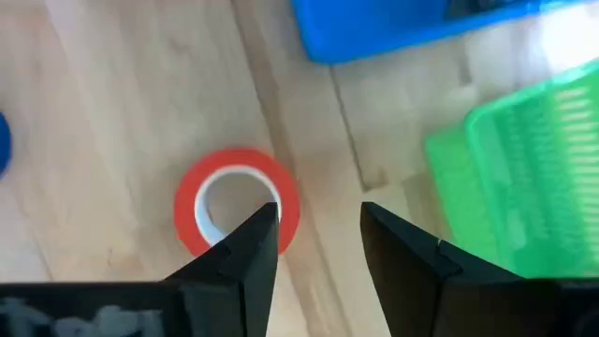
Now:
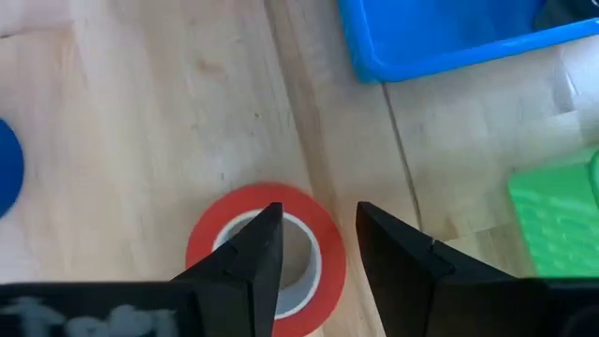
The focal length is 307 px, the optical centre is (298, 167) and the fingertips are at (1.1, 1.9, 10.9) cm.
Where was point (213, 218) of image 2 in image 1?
[194, 177]
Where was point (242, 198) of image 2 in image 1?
[216, 161]
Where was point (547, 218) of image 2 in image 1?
[451, 167]
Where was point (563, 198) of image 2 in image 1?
[461, 153]
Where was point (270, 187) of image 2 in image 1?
[238, 151]
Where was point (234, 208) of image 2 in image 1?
[210, 169]
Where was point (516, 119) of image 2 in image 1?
[432, 90]
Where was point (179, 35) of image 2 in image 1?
[151, 19]
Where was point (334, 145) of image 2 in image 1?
[290, 113]
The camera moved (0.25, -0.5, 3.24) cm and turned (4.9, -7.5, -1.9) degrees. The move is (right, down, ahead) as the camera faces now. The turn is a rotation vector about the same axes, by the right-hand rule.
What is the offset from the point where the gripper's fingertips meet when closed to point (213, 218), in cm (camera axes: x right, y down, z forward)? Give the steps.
Match in image 1: (194, 177)
Lens distortion: small
Without the rotation = (194, 177) rotated by (-4.9, 7.5, 1.9) degrees = (236, 200)
Shift in x = 236 − 213 = 23 px
Pixels from centre = 236 − 298 = -62 px
Depth = (focal length × move right − pixels from centre × move ahead) / shift = (307 × 0.25 − (-62) × 3.24) / 23 = (76.75 − (-200.88)) / 23 = 277.63 / 23 = 12.1 cm
Right of the camera = (x − centre x) × depth / focal length = (213 − 298) × 12.1 / 307 = -3.4 cm
Down from the camera = (y − centre y) × depth / focal length = (218 − 167) × 12.1 / 307 = 2.0 cm
Offset = (right, down, depth) − fingertips = (-3.4, 2.0, 12.1) − (1.1, 1.9, 10.9) = (-4.5, 0.1, 1.2) cm
If I closed now, would that point be between the fingertips? maybe
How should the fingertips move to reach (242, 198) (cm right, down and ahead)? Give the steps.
Match in image 1: (216, 161)
Lens distortion: small
Without the rotation = (216, 161) rotated by (-4.9, 7.5, 1.9) degrees = (258, 185)
Shift in x = 258 − 242 = 16 px
Pixels from centre = 258 − 298 = -40 px
Depth = (focal length × move right − pixels from centre × move ahead) / shift = (307 × 0.25 − (-40) × 3.24) / 16 = (76.75 − (-129.6)) / 16 = 206.35 / 16 = 12.9 cm
Right of the camera = (x − centre x) × depth / focal length = (242 − 298) × 12.9 / 307 = -2.4 cm
Down from the camera = (y − centre y) × depth / focal length = (198 − 167) × 12.9 / 307 = 1.3 cm
Offset = (right, down, depth) − fingertips = (-2.4, 1.3, 12.9) − (1.1, 1.9, 10.9) = (-3.5, -0.6, 2.0) cm
If I closed now, would that point be between the fingertips? no
